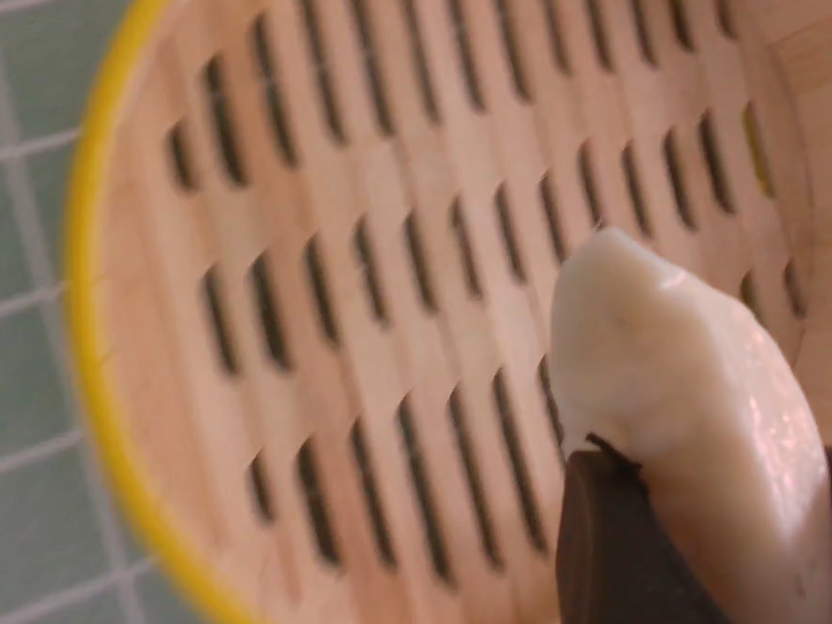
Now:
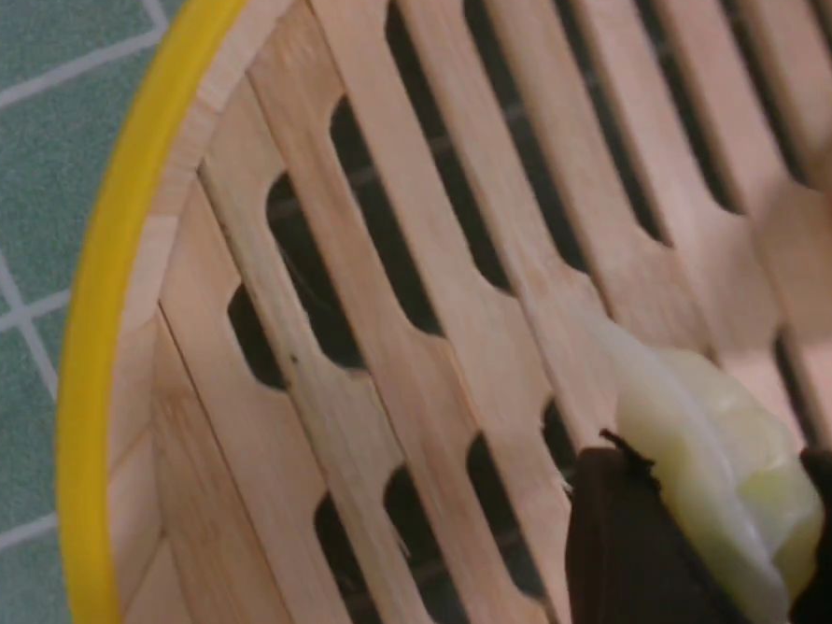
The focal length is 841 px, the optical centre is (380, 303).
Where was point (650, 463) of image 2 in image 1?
on the gripper
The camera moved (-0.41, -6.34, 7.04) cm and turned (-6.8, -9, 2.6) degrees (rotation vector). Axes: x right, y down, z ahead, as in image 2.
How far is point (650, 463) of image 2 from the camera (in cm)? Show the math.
Match in image 1: it moves with the camera, so can't triangulate
Depth by eye ≈ 10.7 cm
